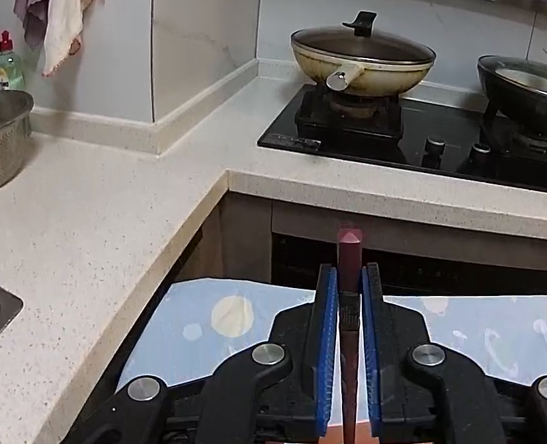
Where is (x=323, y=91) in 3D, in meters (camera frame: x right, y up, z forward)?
(0.110, 0.299, 0.895)

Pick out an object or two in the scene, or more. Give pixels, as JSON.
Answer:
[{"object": "dark red chopstick", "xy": [348, 335]}]

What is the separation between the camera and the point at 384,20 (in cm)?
99.4

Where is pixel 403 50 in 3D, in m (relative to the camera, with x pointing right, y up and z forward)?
(0.263, 0.355, 0.758)

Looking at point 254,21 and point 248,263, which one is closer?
point 248,263

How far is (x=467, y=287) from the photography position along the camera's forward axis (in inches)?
27.76

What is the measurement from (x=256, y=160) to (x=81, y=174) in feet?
1.029

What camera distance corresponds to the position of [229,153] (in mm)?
730

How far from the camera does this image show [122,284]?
0.443 m

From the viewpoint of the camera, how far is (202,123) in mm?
837

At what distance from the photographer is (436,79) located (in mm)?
1042

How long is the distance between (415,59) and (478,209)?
35.5 centimetres

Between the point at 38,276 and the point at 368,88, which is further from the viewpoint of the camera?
the point at 368,88

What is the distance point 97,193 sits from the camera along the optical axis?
59.4cm

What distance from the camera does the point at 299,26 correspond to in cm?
107.2

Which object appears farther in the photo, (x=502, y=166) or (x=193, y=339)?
(x=502, y=166)

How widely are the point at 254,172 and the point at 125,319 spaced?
0.340 m

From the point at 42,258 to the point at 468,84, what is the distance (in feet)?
3.647
